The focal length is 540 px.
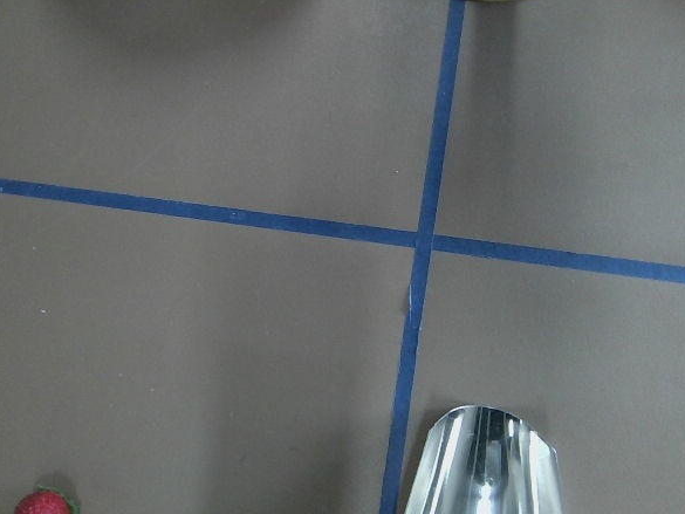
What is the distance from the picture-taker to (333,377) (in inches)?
13.24

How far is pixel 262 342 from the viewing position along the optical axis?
342 millimetres

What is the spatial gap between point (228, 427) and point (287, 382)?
0.047 m

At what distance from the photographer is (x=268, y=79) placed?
1.155 ft

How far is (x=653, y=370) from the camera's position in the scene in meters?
0.320

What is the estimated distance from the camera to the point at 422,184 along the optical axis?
339 millimetres

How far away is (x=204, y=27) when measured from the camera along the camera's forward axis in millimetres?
358

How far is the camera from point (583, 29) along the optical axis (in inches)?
13.19

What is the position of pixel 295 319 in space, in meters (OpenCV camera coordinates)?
(-0.030, 0.039, 0.341)

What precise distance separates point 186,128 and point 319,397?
0.195m

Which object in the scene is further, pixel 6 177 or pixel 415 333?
pixel 6 177

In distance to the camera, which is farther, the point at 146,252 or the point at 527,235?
the point at 146,252

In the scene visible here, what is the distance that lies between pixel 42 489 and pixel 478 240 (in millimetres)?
321

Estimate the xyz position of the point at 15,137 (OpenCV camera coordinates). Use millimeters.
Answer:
(-224, -82, 366)

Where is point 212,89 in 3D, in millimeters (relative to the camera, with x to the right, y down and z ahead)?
(-86, -111, 355)

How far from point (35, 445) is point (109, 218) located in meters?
0.156

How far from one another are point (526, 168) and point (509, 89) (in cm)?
5.1

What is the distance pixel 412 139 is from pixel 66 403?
11.08 inches

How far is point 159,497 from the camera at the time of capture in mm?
342

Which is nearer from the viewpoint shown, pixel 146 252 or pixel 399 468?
pixel 399 468

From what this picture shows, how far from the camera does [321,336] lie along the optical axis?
0.339m
